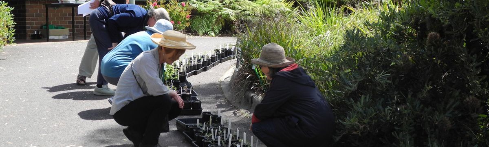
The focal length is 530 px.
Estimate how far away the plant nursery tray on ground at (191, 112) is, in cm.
659.4
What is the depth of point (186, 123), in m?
5.88
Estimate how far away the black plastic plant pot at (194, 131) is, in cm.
551.6
